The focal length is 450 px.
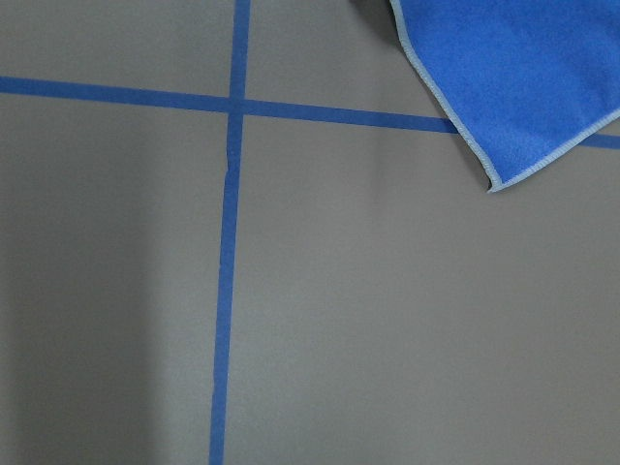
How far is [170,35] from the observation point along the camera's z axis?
289 mm

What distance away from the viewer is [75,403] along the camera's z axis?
1.001 feet

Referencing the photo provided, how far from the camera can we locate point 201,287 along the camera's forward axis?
309mm

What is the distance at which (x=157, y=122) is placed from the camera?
0.294 metres

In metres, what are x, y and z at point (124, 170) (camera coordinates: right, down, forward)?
(-0.123, -0.039, 0.294)

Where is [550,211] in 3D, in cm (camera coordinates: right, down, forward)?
(18.2, -1.5, 34.0)

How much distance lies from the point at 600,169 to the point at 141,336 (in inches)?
14.18

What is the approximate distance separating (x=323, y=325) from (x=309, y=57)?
0.187 m

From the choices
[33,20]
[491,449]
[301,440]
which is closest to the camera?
[33,20]

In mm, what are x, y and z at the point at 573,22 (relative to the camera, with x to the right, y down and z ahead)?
(188, -150, 320)

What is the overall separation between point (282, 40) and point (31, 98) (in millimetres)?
164

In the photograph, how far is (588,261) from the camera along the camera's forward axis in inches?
13.73

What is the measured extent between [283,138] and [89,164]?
0.127 meters

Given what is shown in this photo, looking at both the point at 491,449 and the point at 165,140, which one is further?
the point at 491,449

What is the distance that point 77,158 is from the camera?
0.949 ft

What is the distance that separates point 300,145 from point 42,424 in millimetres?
260

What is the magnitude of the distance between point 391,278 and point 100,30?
0.838 feet

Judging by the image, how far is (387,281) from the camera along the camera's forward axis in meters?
0.327

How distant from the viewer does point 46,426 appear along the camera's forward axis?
30.4 cm

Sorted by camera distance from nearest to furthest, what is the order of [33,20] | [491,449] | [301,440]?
[33,20]
[301,440]
[491,449]

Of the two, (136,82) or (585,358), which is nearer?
(136,82)

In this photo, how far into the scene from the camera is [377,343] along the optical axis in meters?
0.331

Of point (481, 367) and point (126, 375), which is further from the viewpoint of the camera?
point (481, 367)
